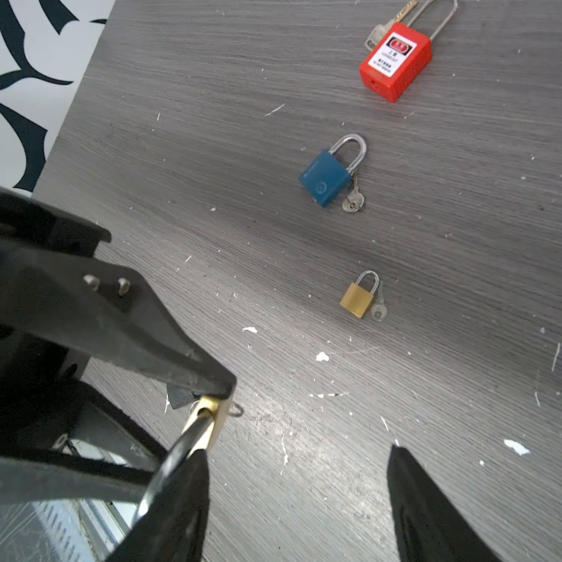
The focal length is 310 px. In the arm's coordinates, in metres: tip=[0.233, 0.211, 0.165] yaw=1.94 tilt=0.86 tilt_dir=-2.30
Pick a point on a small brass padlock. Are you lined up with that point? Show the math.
Small brass padlock: at (356, 301)
Going straight down, the gripper lands at: (396, 412)
Error right in the picture ≈ -0.022 m
Error up in the picture ≈ 0.076 m
Picture right, in the arm's axes = (cos(yaw), sin(yaw)) = (cos(1.94), sin(1.94)) = (-0.361, 0.933)
Picture up, in the arm's axes = (-sin(yaw), cos(yaw)) = (-0.933, -0.361)
Move = error right × picture right + error up × picture up = -0.022 × (-0.361, 0.933) + 0.076 × (-0.933, -0.361) = (-0.063, -0.048) m
Target = tip + move = (0.233, 0.211) + (-0.063, -0.048) = (0.170, 0.163) m
Length of the move = √((-0.063)² + (-0.048)²) = 0.079 m
Lined up (within 0.02 m)? 0.079 ≥ 0.02, so no
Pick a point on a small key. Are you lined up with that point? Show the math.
Small key: at (381, 30)
Going straight down, the gripper lands at: (396, 412)
Error right in the picture ≈ 0.016 m, ignoring height (the point only appears left of the landing spot because of the viewpoint)
Error up in the picture ≈ 0.312 m
Picture right, in the arm's axes = (cos(yaw), sin(yaw)) = (cos(1.94), sin(1.94)) = (-0.361, 0.933)
Picture up, in the arm's axes = (-sin(yaw), cos(yaw)) = (-0.933, -0.361)
Move = error right × picture right + error up × picture up = 0.016 × (-0.361, 0.933) + 0.312 × (-0.933, -0.361) = (-0.297, -0.098) m
Target = tip + move = (0.233, 0.211) + (-0.297, -0.098) = (-0.064, 0.113) m
Length of the move = √((-0.297)² + (-0.098)²) = 0.313 m
Lined up (within 0.02 m)? 0.313 ≥ 0.02, so no
